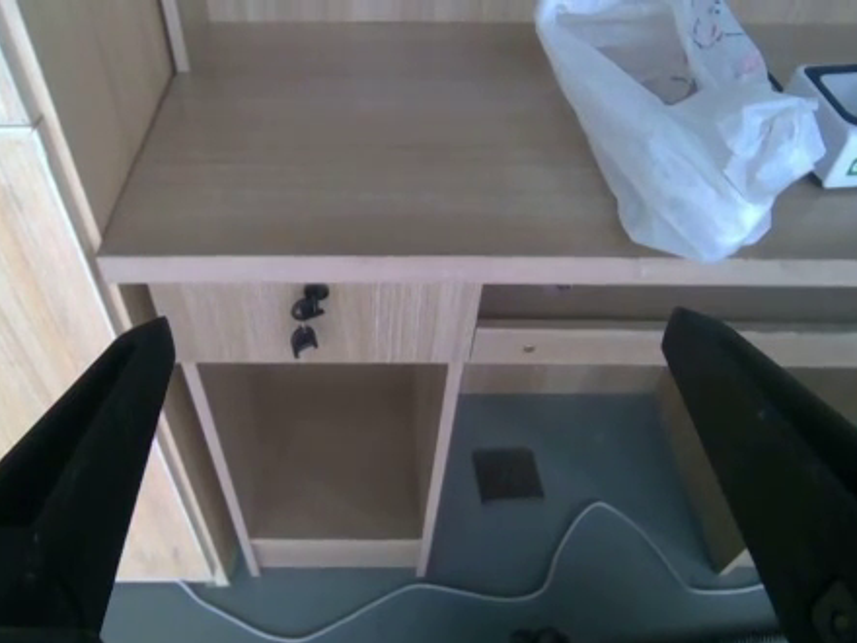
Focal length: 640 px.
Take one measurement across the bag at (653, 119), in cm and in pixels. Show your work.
Real size: about 15.4 cm
Edges: (592, 147), (766, 69)
Apparent size = sqrt((766 - 592)^2 + (147 - 69)^2) = 191 px
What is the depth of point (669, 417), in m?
1.163
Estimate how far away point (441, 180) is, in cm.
55.9
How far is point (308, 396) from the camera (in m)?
1.067
